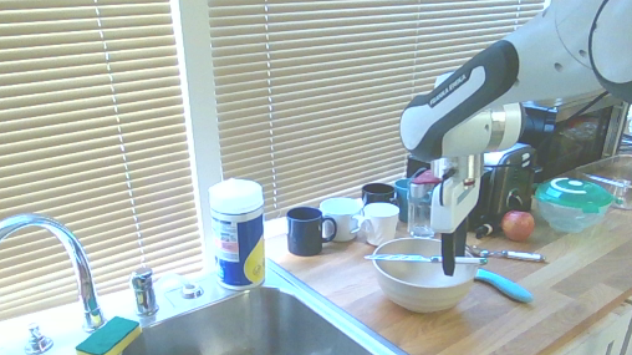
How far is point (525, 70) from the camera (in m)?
0.536
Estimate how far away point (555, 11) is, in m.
0.503
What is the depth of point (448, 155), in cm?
73.0
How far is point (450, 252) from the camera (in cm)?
84.8
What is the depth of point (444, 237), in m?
0.842
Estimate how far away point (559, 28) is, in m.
0.490
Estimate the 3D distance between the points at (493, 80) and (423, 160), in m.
0.189
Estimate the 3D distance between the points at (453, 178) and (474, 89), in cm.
25.9
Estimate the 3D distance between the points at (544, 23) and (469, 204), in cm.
42.0
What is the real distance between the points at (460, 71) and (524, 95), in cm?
8.5
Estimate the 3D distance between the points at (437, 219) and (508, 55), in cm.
31.6
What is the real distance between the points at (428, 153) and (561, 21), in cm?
25.7
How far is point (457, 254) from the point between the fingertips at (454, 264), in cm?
4.0
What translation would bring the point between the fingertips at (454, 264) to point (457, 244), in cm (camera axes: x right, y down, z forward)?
1.5, -3.5, 2.6
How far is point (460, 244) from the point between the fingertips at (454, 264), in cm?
4.7
